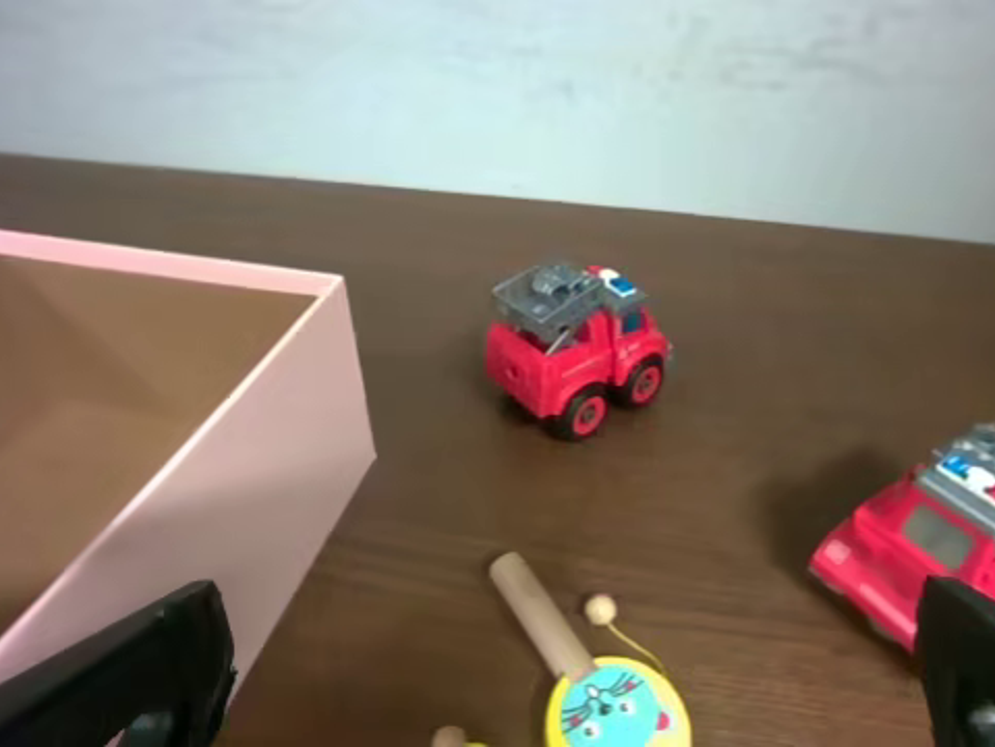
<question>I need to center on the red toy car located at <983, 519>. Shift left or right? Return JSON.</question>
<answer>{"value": "right"}</answer>
